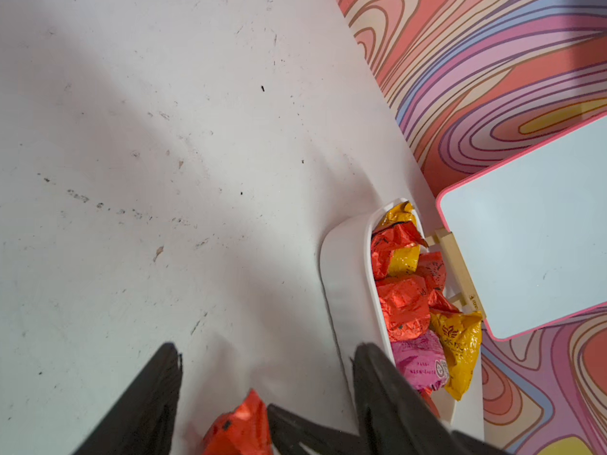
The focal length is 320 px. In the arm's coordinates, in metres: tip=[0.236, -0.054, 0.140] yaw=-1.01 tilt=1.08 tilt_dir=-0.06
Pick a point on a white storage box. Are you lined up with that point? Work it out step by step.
White storage box: pixel (347, 285)
Going straight down, the gripper lands at: (91, 332)
Gap right in the picture ~ 0.217 m
Gap up in the picture ~ 0.026 m
Picture right, in the arm's axes = (cos(yaw), sin(yaw)) = (cos(-1.01), sin(-1.01)) = (0.532, -0.847)
Picture up, in the arm's axes = (-sin(yaw), cos(yaw)) = (0.847, 0.532)
Move = gap right * picture right + gap up * picture up = 0.217 * (0.532, -0.847) + 0.026 * (0.847, 0.532) = (0.137, -0.170) m
Goal = tip + move = (0.236, -0.054) + (0.137, -0.170) = (0.373, -0.224) m
Distance to move = sqrt(0.137**2 + (-0.170)**2) = 0.218 m
Lined up (within 0.02 m)? 0.218 >= 0.02, so no
